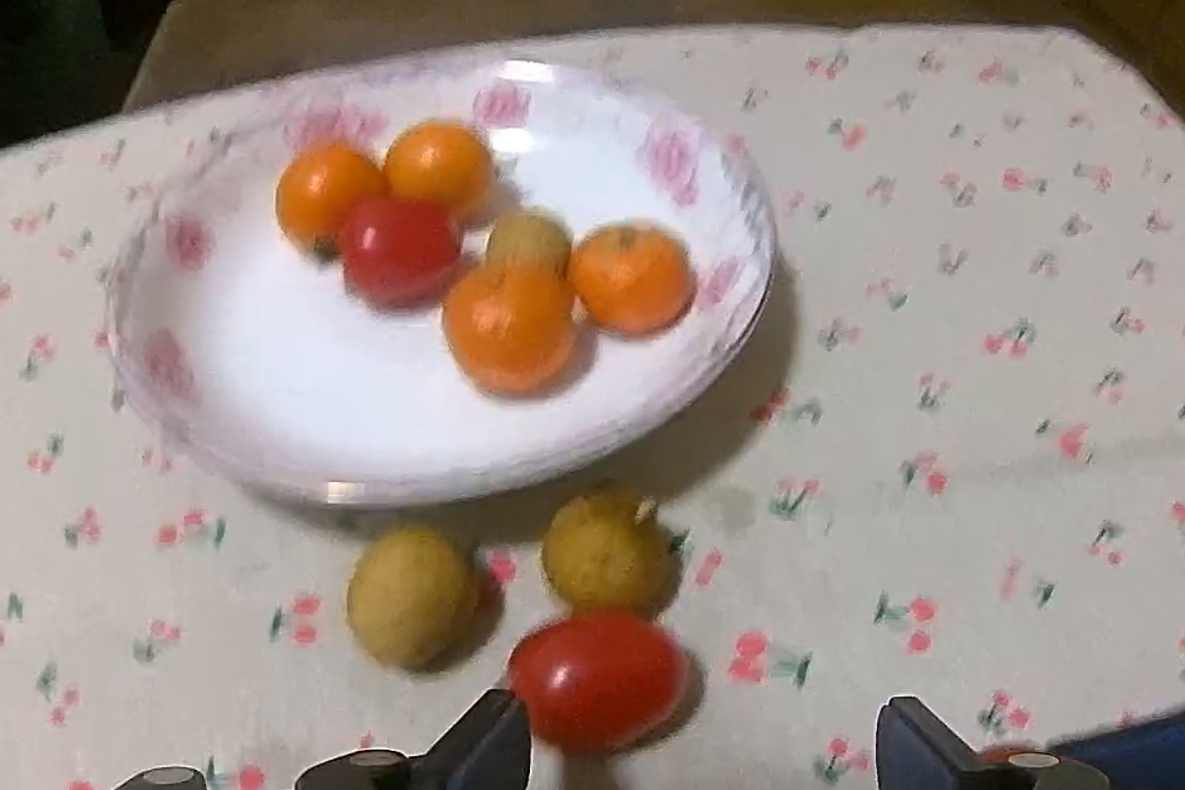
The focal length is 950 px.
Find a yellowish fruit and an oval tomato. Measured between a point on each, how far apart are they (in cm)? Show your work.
Yellowish fruit: at (413, 591), depth ≈ 18.8 cm
Oval tomato: at (596, 682), depth ≈ 18.1 cm
Offset across the image ≈ 4.3 cm
Depth offset = 18.8 − 18.1 = 0.7 cm
Distance = √(offset across the image² + depth offset²) = √(4.3² + 0.7²) = 4.4 cm
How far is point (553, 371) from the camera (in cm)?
23.6
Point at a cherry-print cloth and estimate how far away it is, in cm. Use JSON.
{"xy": [1037, 437], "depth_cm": 25.9}
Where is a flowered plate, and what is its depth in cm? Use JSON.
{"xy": [316, 396], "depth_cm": 23.5}
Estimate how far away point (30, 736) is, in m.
0.175
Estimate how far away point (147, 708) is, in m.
0.185
